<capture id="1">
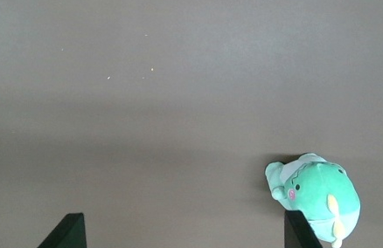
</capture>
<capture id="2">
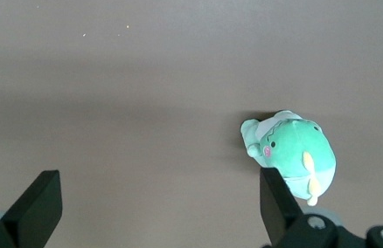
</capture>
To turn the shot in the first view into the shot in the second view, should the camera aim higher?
no
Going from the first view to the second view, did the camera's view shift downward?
yes
